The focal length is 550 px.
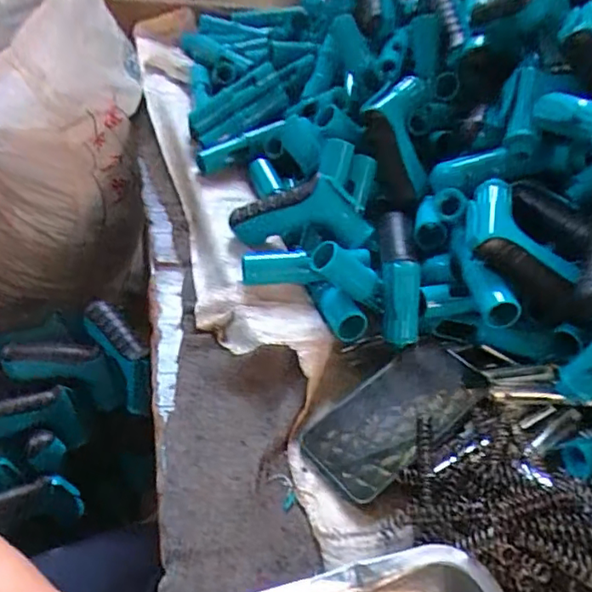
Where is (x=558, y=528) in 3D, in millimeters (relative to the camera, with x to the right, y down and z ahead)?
(167, 148, 350)

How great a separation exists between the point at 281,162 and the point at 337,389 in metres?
0.287

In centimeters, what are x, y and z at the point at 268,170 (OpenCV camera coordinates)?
(-3.2, -14.7, 64.6)

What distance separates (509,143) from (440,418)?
0.833ft

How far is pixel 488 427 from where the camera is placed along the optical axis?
444 mm

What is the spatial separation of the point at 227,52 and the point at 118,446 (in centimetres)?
58.9

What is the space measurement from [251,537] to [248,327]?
175 mm

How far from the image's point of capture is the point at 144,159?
724 mm

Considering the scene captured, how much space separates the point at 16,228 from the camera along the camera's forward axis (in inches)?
33.38

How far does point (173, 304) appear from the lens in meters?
0.539

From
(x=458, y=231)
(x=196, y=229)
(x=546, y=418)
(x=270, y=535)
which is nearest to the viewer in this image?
(x=270, y=535)

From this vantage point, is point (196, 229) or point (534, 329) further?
point (196, 229)

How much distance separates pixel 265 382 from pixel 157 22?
30.65 inches

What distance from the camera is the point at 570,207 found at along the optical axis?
18.83 inches

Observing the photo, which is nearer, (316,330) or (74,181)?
(316,330)

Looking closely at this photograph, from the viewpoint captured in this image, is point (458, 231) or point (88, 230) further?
point (88, 230)

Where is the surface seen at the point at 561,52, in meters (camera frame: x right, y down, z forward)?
(0.232, -0.213, 0.482)

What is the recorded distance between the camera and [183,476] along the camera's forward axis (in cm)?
40.4

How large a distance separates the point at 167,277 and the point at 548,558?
40.9 centimetres

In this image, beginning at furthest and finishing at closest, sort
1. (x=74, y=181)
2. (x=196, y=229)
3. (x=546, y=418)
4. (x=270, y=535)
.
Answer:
1. (x=74, y=181)
2. (x=196, y=229)
3. (x=546, y=418)
4. (x=270, y=535)

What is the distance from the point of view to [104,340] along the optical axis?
2.039 feet

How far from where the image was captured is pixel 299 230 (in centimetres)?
55.9

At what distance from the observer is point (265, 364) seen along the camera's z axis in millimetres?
477
